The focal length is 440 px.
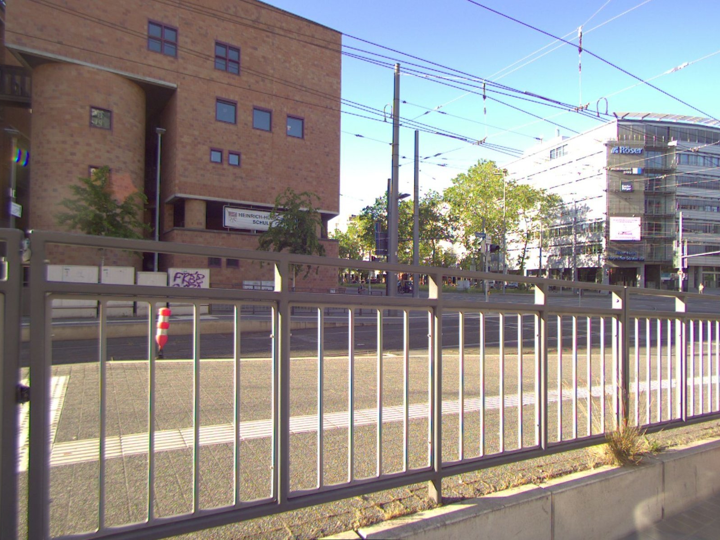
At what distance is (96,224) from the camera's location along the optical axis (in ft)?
68.6

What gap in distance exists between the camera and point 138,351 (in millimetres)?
7793

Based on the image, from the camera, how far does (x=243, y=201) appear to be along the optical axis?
30.9 metres

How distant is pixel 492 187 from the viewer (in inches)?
2565

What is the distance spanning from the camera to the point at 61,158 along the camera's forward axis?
2476 centimetres

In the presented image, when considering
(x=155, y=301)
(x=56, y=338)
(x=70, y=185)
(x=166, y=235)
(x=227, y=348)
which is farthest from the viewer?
(x=166, y=235)

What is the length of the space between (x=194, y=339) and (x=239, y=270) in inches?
846

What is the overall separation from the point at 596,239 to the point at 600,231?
1.24 metres

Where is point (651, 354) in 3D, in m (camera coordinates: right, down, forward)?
(5.04, 1.42, 7.71)

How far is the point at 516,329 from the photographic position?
12.3 m

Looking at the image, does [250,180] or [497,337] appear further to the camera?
[250,180]

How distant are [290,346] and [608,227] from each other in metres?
68.5

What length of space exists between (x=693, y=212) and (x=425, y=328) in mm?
73951

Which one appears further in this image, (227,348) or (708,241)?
(708,241)

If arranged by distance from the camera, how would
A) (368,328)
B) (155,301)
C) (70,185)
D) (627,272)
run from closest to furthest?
(368,328) → (155,301) → (70,185) → (627,272)

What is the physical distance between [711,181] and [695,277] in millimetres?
14553

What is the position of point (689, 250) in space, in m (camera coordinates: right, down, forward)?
(45.91, -2.57, 62.23)

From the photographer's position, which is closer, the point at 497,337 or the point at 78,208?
the point at 497,337

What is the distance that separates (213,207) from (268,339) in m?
26.1

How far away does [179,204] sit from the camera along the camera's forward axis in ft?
106

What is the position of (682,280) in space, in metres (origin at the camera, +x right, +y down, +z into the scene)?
(50.15, 1.58, 69.30)

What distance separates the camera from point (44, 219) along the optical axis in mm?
24749

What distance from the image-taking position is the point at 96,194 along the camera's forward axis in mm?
20529
